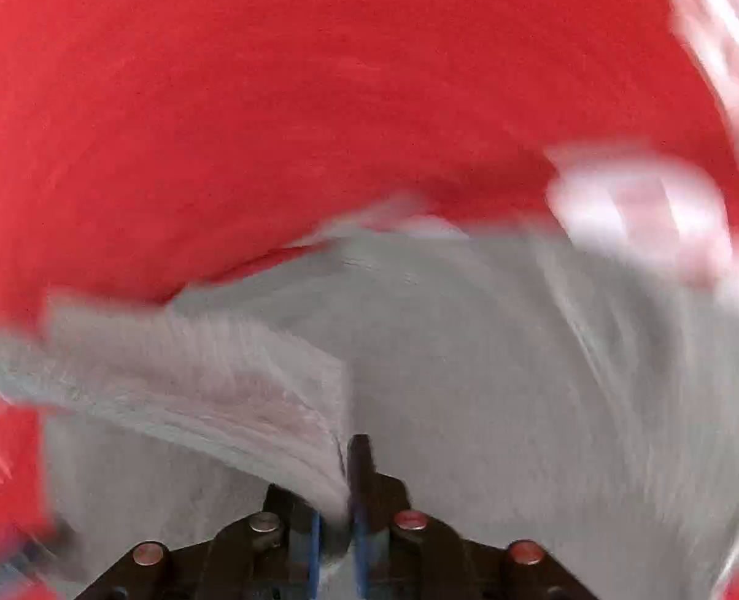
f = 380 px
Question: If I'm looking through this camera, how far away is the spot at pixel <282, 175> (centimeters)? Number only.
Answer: 19.9

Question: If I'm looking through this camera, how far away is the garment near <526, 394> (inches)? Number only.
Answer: 5.4

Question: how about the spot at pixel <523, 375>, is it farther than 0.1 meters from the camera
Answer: Yep

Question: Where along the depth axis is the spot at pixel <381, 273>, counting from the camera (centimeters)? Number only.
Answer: 19.0

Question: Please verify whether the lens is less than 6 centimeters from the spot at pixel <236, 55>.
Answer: Nope

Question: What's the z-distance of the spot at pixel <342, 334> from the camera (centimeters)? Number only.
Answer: 17.9

